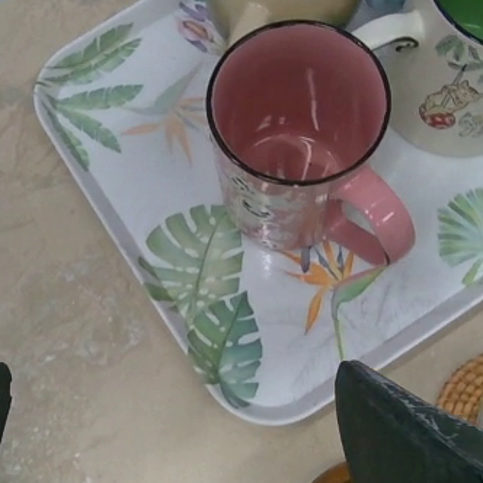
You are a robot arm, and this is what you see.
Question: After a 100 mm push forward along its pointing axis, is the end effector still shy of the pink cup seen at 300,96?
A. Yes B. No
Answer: A

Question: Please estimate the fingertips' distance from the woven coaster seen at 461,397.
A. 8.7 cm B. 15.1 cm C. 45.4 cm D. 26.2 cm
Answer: D

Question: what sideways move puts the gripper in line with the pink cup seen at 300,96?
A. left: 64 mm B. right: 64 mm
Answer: B

